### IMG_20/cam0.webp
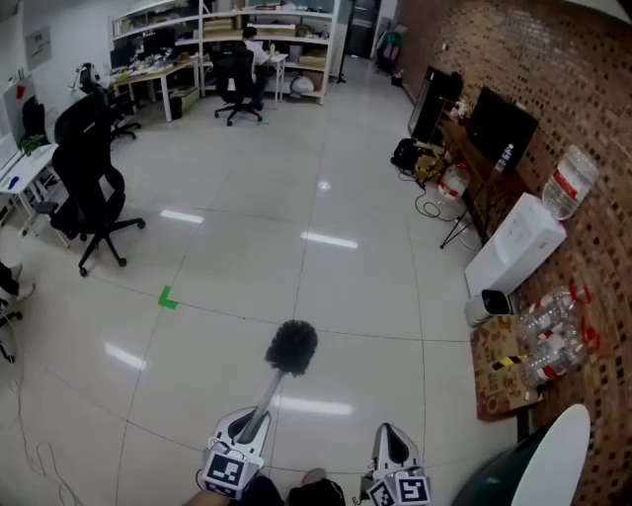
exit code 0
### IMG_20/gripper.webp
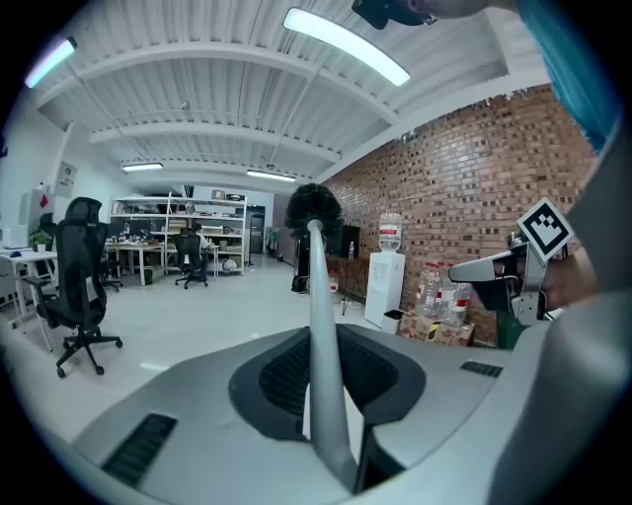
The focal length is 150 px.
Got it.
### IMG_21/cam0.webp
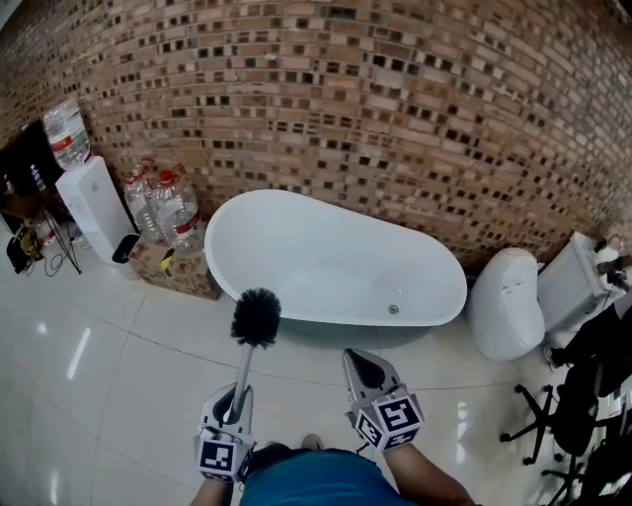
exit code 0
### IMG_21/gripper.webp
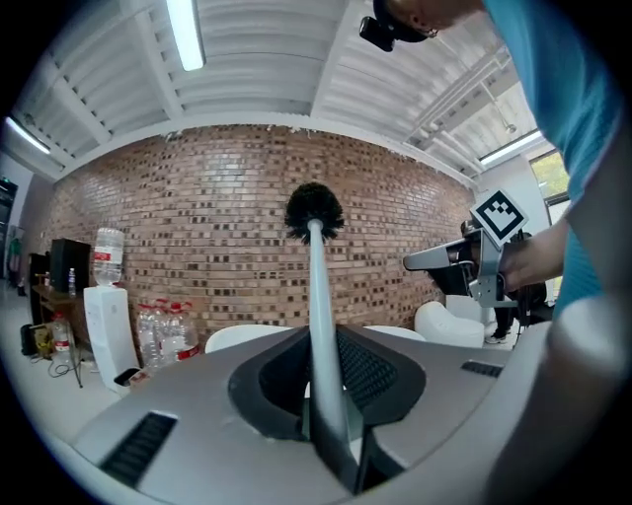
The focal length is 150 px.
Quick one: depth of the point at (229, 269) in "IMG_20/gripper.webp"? Around 11.3 ft.
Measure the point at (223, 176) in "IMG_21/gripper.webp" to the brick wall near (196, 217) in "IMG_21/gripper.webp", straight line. Around 1.3 ft.
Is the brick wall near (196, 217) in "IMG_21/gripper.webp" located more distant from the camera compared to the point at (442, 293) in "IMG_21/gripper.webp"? No.
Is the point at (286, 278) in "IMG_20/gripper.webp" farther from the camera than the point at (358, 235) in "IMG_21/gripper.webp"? Yes.
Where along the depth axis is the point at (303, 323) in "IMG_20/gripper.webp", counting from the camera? Around 5.3 ft.
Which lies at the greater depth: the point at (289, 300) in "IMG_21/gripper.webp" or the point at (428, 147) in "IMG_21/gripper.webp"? The point at (428, 147) in "IMG_21/gripper.webp".
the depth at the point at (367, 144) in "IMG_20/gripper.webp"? Around 7.4 ft.
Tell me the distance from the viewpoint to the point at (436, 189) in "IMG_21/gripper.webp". Around 5.9 ft.
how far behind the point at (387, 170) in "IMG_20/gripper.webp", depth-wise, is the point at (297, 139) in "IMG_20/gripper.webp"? Around 2.3 ft.
